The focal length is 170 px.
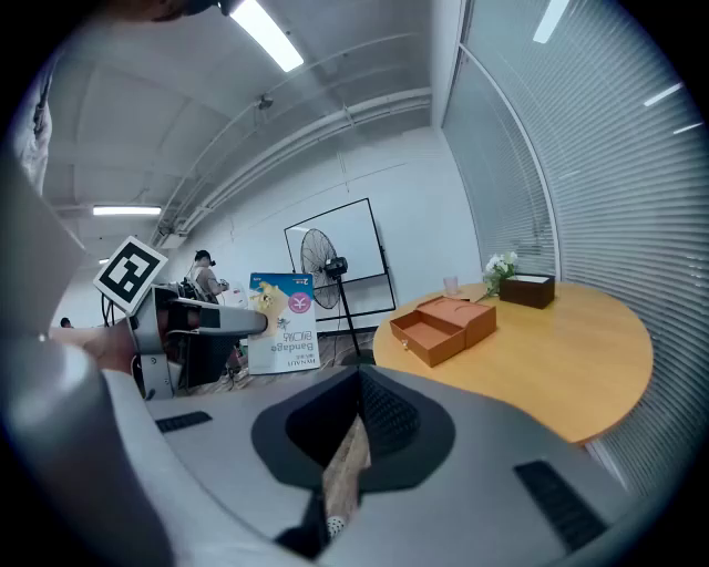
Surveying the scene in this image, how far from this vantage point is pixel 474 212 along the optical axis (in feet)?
4.749

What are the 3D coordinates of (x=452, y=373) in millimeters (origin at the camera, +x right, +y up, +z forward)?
(216, -205, 324)

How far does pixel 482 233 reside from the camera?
4.595 ft

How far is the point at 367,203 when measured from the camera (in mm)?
1774

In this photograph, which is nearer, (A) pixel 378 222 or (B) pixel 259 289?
(B) pixel 259 289

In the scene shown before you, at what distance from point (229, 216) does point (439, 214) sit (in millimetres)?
3749

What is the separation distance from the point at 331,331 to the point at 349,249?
4.118 ft

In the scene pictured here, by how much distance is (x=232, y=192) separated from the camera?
2262mm

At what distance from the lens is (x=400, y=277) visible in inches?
80.17

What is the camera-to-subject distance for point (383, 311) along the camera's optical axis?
6.799 feet

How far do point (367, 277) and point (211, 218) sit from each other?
3.946m

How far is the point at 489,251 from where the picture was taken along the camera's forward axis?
135.8cm

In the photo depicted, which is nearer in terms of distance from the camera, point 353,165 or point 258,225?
point 353,165

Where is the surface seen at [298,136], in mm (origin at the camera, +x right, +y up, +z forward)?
(-726, 1820, 1612)

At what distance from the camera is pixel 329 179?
2115mm

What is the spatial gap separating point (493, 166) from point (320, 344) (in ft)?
9.096

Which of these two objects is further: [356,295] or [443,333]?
[356,295]

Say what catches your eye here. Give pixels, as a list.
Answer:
- round table [554, 356]
